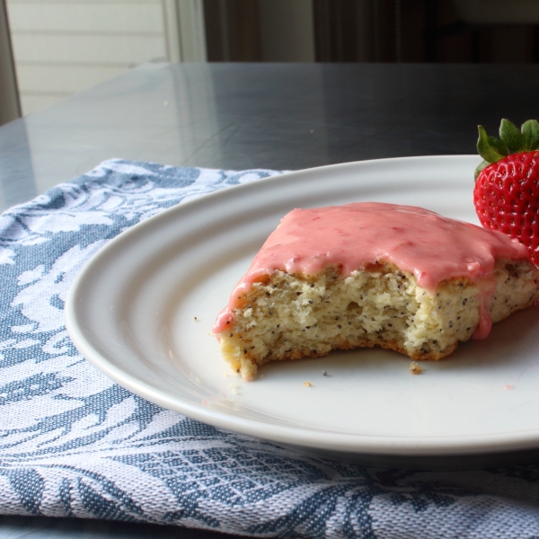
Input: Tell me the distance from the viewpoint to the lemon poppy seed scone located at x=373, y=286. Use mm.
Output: The depth is 337 millimetres.
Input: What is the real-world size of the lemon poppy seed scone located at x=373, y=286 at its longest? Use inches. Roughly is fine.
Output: Around 4 inches long.
